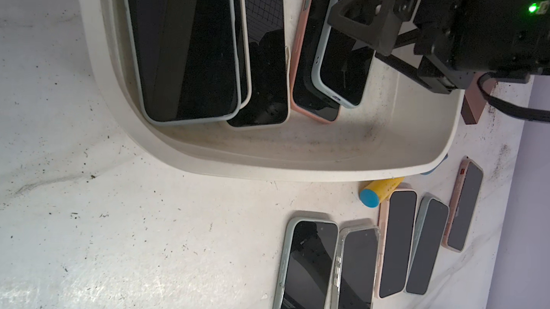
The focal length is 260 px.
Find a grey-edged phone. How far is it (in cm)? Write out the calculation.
Position in the image: (433, 213)
Edge pixels: (412, 293), (436, 198)
Apparent size = √((436 − 412)² + (293 − 198)²) = 98 px
True size ≈ 15.2 cm
Depth = focal length × true size ÷ apparent size = 260 × 15.2 ÷ 98 = 40.3 cm
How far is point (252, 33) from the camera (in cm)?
22.9
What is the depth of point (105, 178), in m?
0.199
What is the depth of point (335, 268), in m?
0.333
